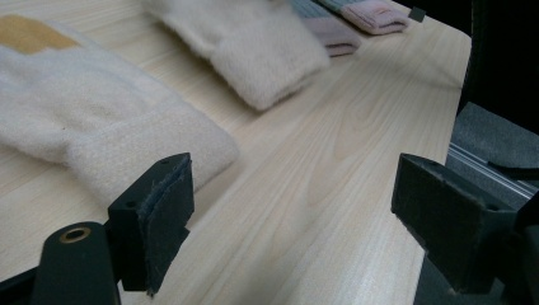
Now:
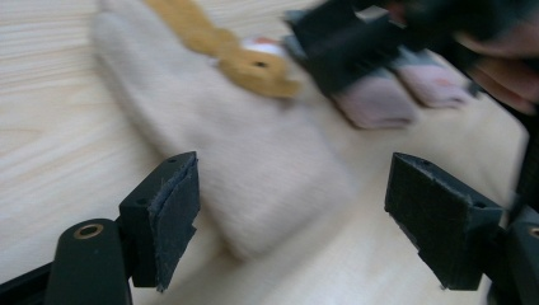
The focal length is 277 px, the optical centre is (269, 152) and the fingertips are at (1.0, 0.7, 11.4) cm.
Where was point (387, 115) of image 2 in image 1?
[332, 42]
